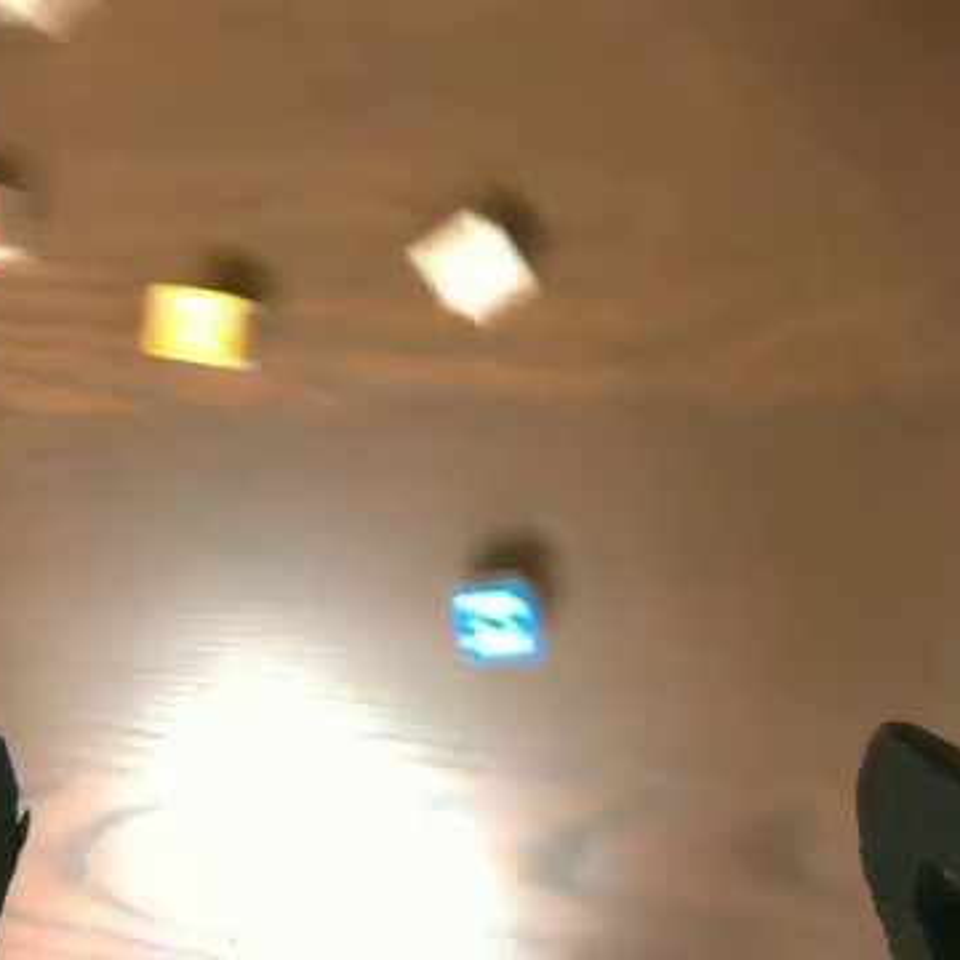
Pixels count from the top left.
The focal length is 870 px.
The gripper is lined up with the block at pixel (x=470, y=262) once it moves 1.7 centimeters to the right and 0.5 centimeters up.
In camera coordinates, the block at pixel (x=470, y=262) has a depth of 34.8 centimeters.
